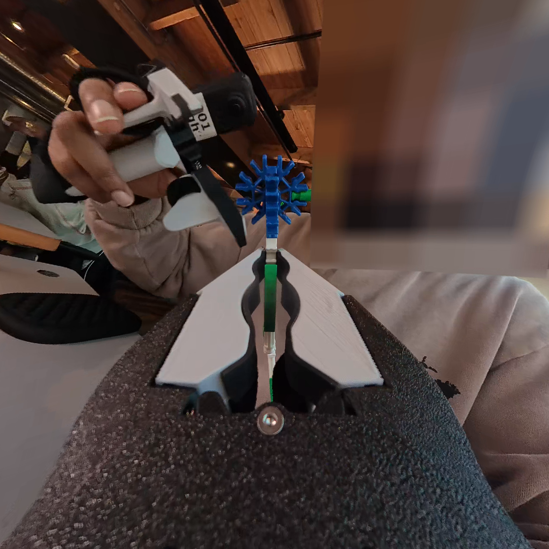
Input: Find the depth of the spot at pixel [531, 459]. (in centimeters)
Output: Relative to the camera, the spot at pixel [531, 459] sits at a depth of 18.9 centimeters.
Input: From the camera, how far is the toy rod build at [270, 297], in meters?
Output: In camera coordinates, the toy rod build at [270, 297] has a depth of 0.124 meters.
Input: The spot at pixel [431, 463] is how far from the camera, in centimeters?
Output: Relative to the camera, the spot at pixel [431, 463] sits at a depth of 4.6 centimeters.
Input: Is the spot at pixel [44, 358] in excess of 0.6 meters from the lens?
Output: no
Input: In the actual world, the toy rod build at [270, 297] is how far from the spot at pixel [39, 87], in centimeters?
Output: The distance separating the toy rod build at [270, 297] and the spot at pixel [39, 87] is roughly 757.4 centimeters.
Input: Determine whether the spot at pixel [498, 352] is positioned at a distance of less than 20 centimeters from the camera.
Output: no
